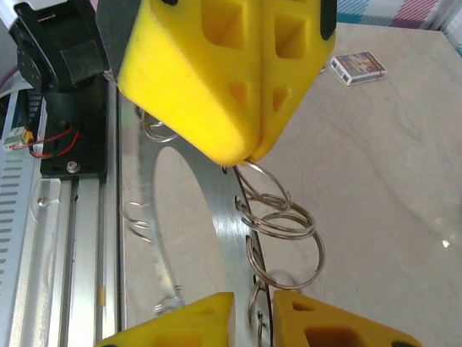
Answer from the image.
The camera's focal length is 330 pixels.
The fingertips would draw level with the metal rail at (x=76, y=261) after a forward move of 8 inches.
The lateral correction needed for the metal rail at (x=76, y=261) is to the left.
